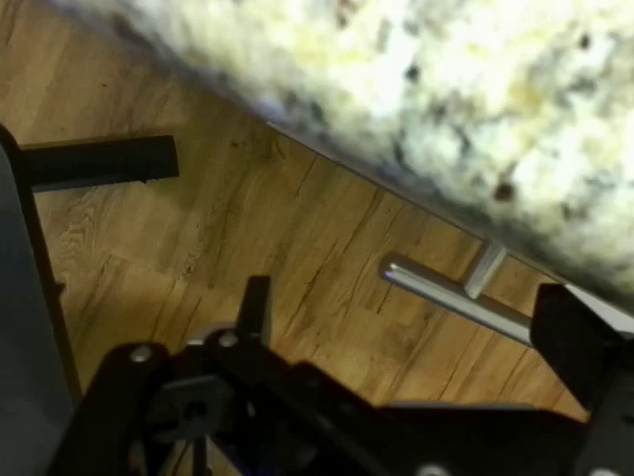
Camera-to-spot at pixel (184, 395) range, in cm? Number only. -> 11.1
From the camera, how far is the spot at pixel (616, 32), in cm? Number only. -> 8.3
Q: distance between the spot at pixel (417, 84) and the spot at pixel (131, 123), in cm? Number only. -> 86.1
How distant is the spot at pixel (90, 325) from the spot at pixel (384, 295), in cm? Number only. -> 60.1
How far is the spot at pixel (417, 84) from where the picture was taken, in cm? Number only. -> 8.0
